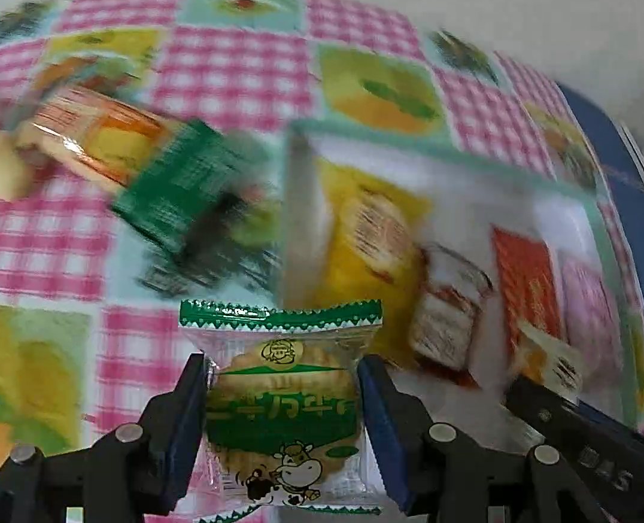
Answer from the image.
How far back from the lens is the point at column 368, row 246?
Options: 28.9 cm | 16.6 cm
16.6 cm
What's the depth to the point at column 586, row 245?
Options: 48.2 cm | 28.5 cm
28.5 cm
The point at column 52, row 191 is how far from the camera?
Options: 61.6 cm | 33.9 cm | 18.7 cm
18.7 cm
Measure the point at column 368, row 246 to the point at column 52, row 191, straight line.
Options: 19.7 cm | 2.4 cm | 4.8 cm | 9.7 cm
19.7 cm
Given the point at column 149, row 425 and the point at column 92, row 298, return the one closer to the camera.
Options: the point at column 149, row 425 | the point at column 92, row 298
the point at column 149, row 425
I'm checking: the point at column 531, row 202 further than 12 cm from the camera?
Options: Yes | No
Yes
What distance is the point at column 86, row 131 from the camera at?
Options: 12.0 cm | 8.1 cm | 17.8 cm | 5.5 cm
17.8 cm
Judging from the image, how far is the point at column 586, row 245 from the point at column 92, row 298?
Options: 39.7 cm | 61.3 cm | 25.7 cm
39.7 cm
